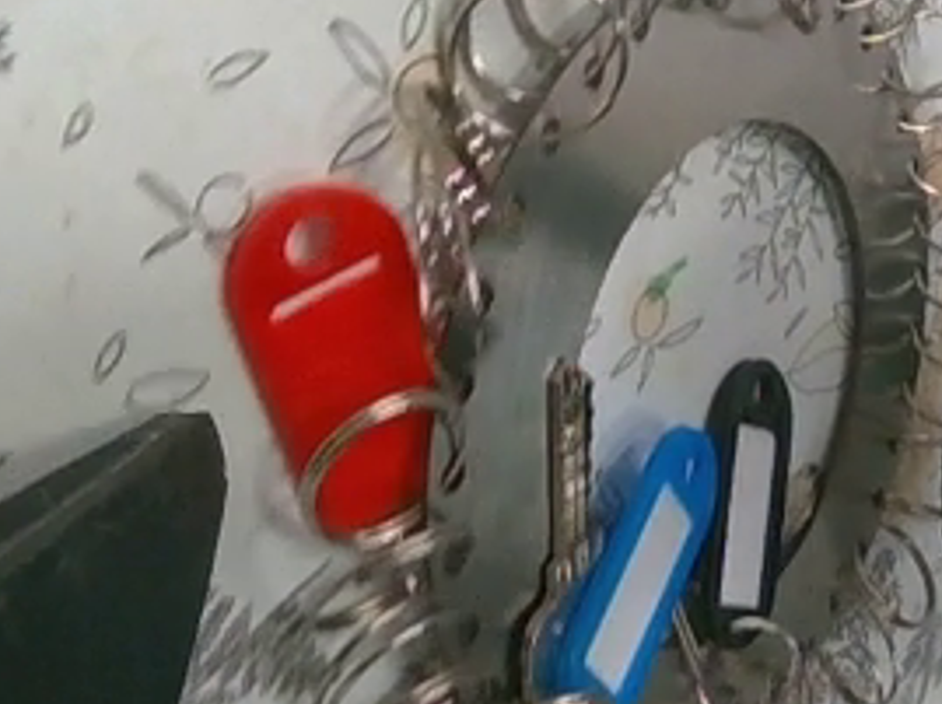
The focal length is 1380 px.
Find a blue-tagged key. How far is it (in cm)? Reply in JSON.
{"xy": [611, 628], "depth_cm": 19.7}
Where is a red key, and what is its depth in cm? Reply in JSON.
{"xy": [323, 285], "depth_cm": 15.7}
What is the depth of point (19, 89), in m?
0.131
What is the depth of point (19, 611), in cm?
9.6
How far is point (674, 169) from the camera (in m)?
0.211
